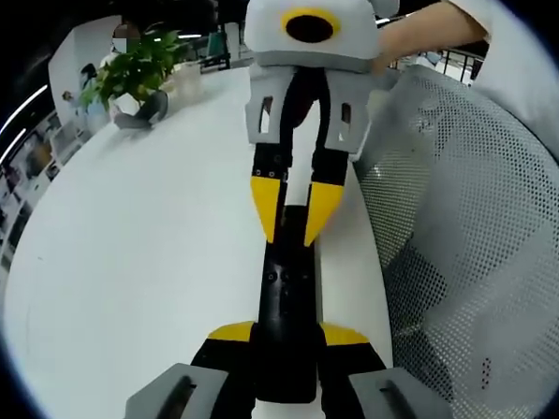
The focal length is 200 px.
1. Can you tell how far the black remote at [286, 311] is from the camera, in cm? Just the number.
11.7
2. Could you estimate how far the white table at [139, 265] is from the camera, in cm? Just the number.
15.5
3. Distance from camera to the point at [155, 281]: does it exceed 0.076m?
Yes.
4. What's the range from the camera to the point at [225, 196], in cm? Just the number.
20.9
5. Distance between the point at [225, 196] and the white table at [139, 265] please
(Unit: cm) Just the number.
11.7
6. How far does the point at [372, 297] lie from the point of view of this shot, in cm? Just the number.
12.6
